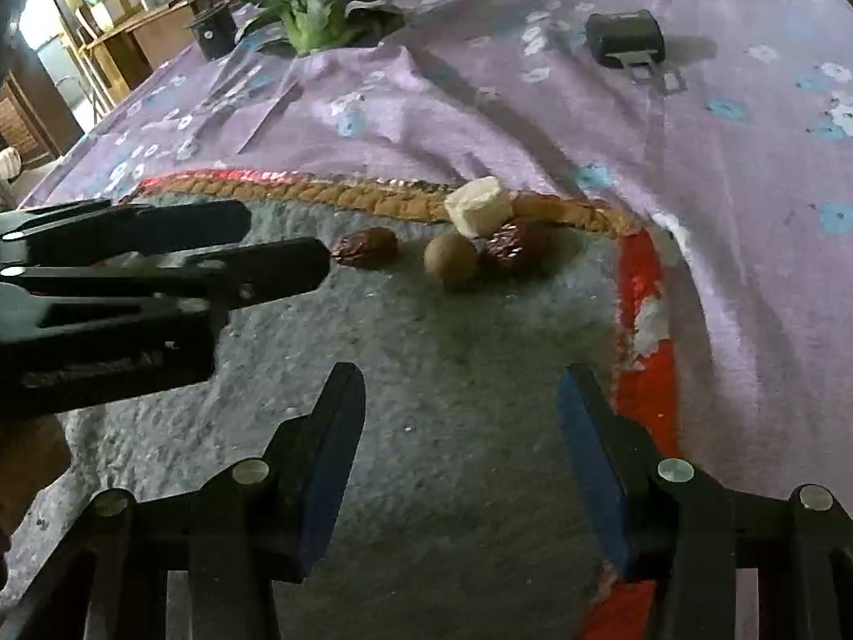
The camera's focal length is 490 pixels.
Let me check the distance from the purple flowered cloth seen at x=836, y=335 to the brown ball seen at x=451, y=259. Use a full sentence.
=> The purple flowered cloth seen at x=836, y=335 and the brown ball seen at x=451, y=259 sit about 15.7cm from each other.
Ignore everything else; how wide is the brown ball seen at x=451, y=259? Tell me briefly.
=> The brown ball seen at x=451, y=259 measures 2.2cm across.
